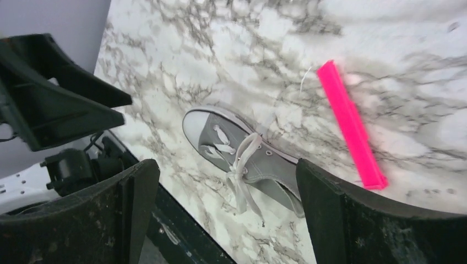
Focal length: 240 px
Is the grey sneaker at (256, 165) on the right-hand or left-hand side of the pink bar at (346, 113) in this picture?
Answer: left
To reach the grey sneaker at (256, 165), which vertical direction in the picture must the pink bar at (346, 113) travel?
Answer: down
